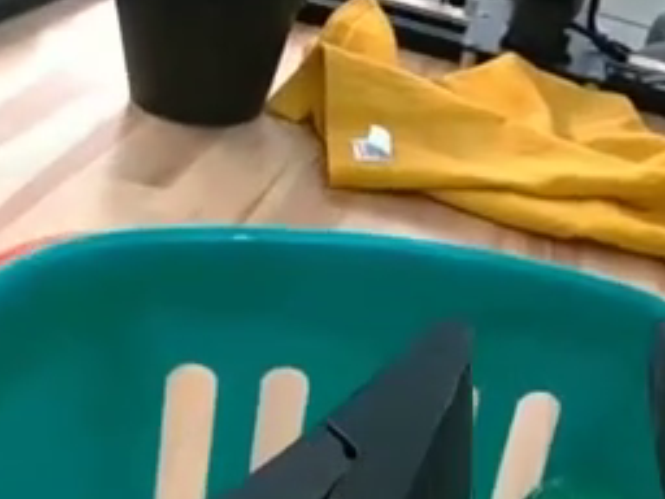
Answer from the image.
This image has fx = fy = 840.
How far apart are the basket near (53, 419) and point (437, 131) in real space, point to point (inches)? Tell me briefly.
Best guess: 13.4 inches.
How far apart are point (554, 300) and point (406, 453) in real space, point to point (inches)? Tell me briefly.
Best guess: 7.4 inches.
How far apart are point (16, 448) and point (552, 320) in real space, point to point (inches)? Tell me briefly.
Best guess: 5.9 inches.
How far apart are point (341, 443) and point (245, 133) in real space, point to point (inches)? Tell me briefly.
Best guess: 18.7 inches.
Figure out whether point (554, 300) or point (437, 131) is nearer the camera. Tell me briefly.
Point (554, 300) is the nearer one.
